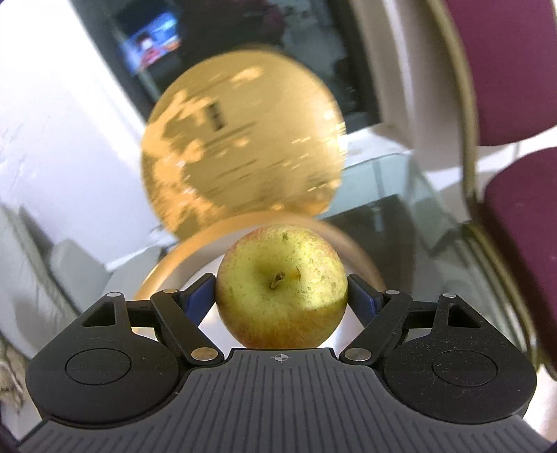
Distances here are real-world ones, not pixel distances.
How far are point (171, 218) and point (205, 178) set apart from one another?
10.1 cm

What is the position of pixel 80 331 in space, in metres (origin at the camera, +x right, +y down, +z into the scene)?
(-0.062, 0.033, 0.055)

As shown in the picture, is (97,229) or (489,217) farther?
(97,229)

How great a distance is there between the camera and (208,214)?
42.5 cm

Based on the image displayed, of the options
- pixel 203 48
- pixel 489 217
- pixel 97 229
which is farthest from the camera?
pixel 97 229

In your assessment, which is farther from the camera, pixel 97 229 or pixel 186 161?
pixel 97 229

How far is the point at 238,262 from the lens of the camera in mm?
116

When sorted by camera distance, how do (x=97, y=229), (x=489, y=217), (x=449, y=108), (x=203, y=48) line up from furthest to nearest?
(x=97, y=229) → (x=203, y=48) → (x=449, y=108) → (x=489, y=217)

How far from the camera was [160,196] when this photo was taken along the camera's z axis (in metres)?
0.438

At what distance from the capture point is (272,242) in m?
0.115

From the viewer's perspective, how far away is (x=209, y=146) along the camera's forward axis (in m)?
0.407

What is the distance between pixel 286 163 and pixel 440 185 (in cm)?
35.3

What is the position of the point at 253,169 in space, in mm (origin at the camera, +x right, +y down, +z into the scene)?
(-49, -83, 401)

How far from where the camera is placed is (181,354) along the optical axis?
5.8cm

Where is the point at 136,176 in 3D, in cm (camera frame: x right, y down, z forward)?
(-29.3, -9.0, 44.9)

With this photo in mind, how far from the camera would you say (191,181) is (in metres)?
0.422

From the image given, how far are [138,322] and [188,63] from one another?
1.675ft

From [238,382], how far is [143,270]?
50.6cm

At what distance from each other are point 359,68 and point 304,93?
17.8cm

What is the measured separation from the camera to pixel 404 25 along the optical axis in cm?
28.1

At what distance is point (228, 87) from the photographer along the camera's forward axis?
1.261ft

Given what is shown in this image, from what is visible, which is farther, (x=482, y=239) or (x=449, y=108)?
(x=449, y=108)

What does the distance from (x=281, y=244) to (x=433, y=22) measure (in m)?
0.399
